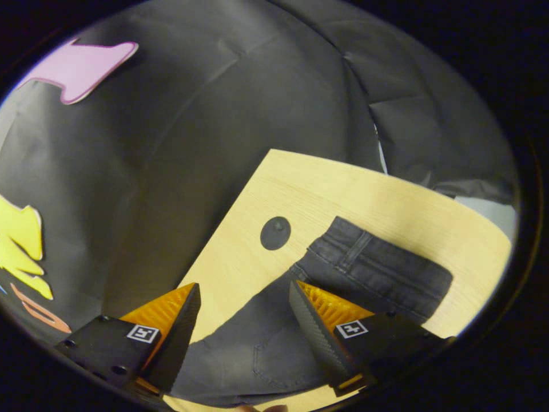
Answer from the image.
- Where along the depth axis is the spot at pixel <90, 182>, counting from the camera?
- 167 millimetres
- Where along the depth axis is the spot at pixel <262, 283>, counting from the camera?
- 233 millimetres
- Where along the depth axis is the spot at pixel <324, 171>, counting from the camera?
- 263 millimetres
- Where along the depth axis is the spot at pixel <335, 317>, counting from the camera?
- 84 millimetres
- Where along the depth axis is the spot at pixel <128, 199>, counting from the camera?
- 224 millimetres
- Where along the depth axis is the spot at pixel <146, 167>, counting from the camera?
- 227 millimetres
